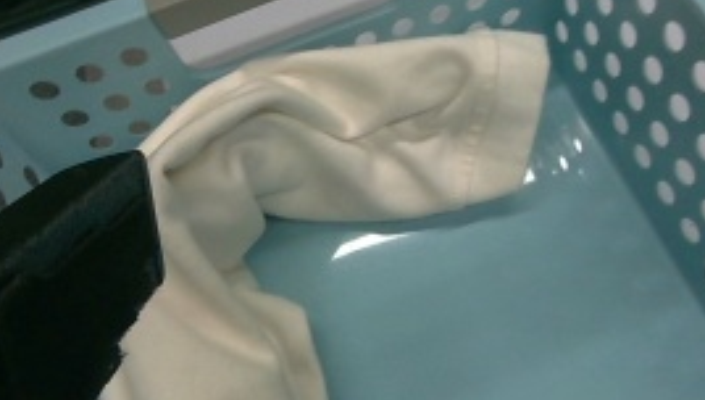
> how far away is the cream cloth located at <324, 153> from the camera in this shot
I need it in centimeters. Round it.
Around 20 cm.
> Is it pixel <319, 146> or the light blue perforated basket located at <651, 22> that's farther from the camera?
The more distant is pixel <319, 146>.
> Not the pixel distance, the real one: how far is the light blue perforated basket located at <651, 22> from pixel <209, 203>? I need it in centimeters. Round it.
Roughly 15 cm.
> Compute the norm of the vector from pixel <319, 146> to pixel <519, 364>. I need it in centimeters. Round it.
Estimated: 10 cm.
> Compute the depth of pixel <361, 69> in camera coordinates. I need it in centimeters. Round it.
The depth is 19 cm.
